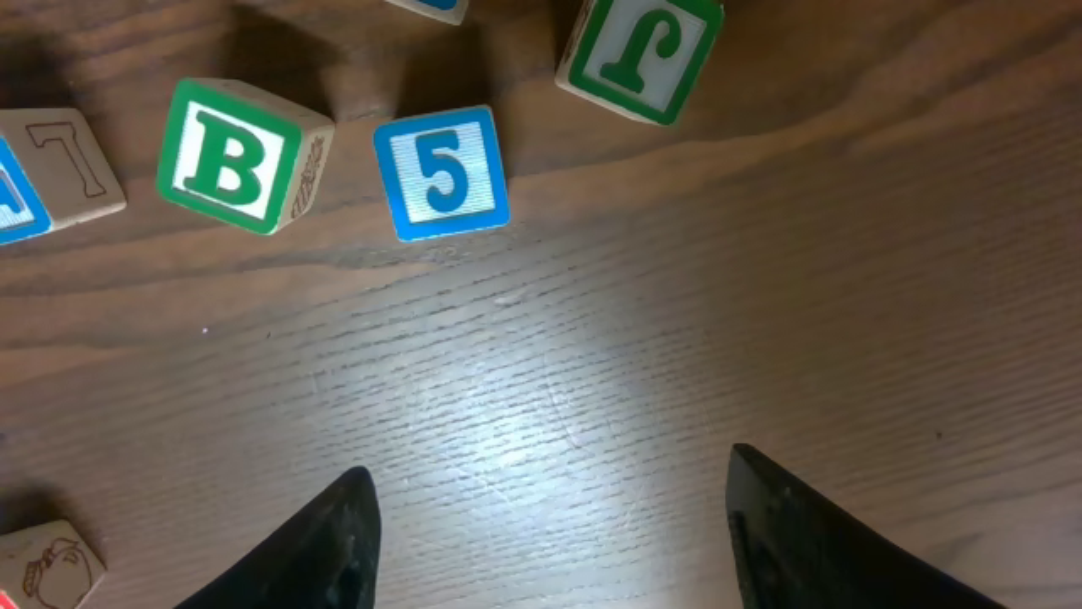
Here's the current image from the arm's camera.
Input: Does the blue-topped block at 437,149 stretch wider than 6.5 centimetres? Reply YES or NO.
Output: NO
Input: please estimate depth for the blue-topped block at 437,149
Give it in centimetres.
Output: 13.5 centimetres
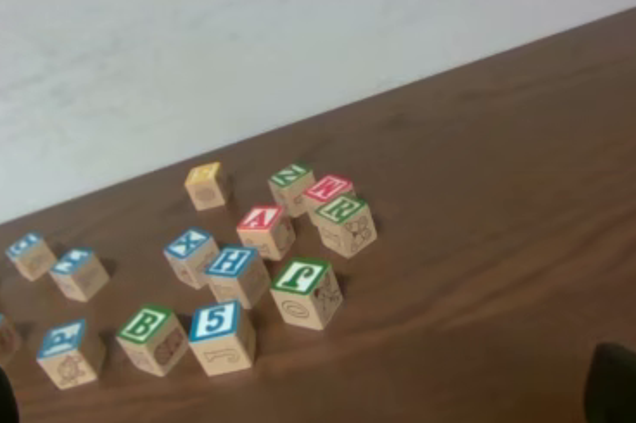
Input: Does the block at 151,335 stretch wider than 6 centimetres? Reply YES or NO.
Output: NO
Input: please estimate depth for the block at 151,335
Give it in centimetres.
Output: 34.4 centimetres
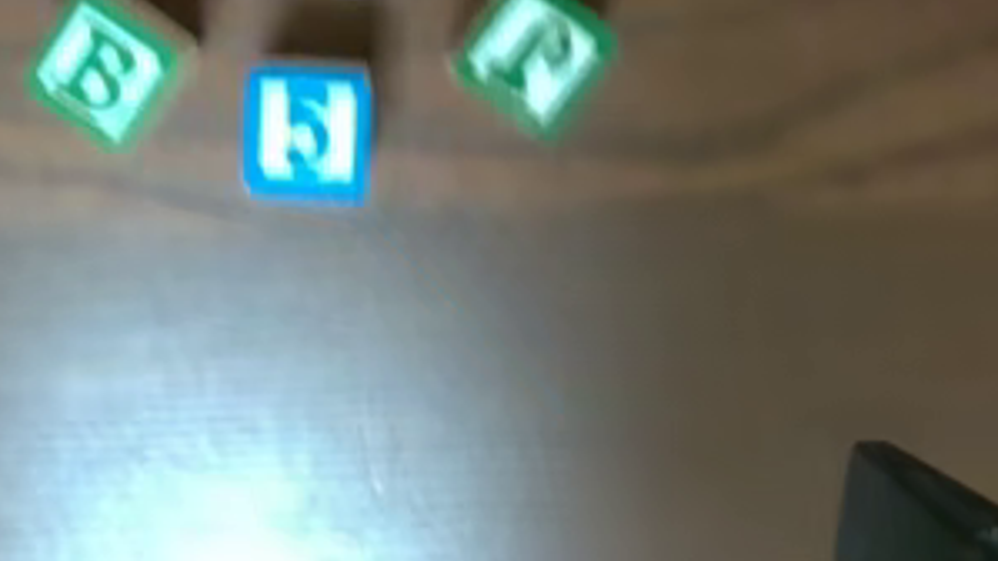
Input: please estimate depth for the blue-topped block at 308,101
Give it in centimetres.
Output: 26.3 centimetres
